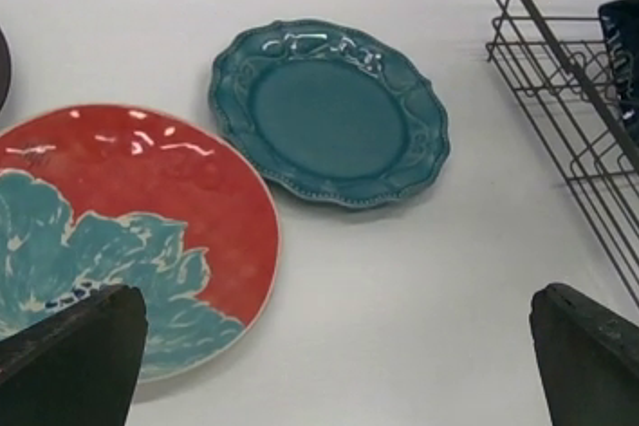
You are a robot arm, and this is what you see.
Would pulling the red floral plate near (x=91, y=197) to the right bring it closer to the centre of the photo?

Yes.

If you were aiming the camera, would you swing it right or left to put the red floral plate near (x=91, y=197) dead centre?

Left.

